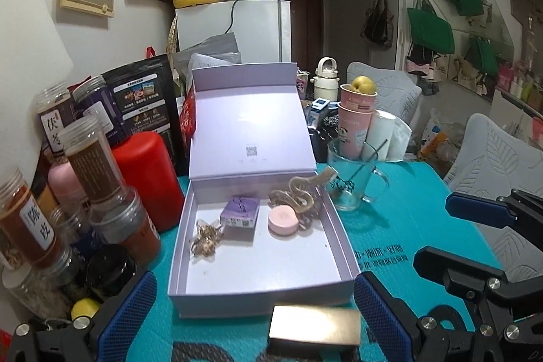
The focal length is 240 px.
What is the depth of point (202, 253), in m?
0.35
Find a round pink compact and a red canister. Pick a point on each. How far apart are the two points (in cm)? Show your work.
Round pink compact: at (281, 220), depth ≈ 36.8 cm
Red canister: at (143, 160), depth ≈ 31.5 cm
Difference in the image plane ≈ 21.7 cm
Depth difference = 36.8 − 31.5 = 5.3 cm
Total distance = √(difference in the image plane² + depth difference²) = √(21.7² + 5.3²) = 22.3 cm
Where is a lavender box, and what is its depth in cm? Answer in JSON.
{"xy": [250, 142], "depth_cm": 42.7}
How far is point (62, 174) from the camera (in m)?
0.26
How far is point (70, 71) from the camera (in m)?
0.31
